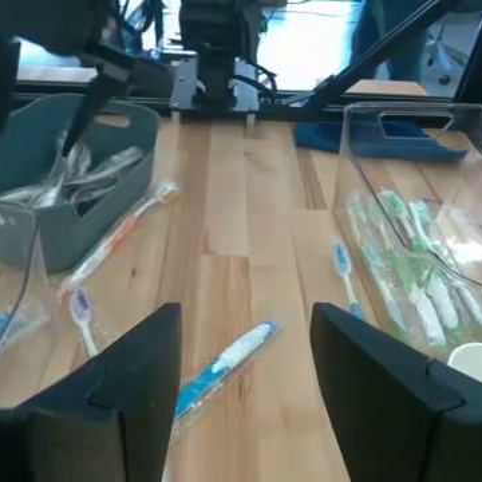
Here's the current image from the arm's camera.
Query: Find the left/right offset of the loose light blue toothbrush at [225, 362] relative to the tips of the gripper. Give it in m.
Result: Left 0.003 m.
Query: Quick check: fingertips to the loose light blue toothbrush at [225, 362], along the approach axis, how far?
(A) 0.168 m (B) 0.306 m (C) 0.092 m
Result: A
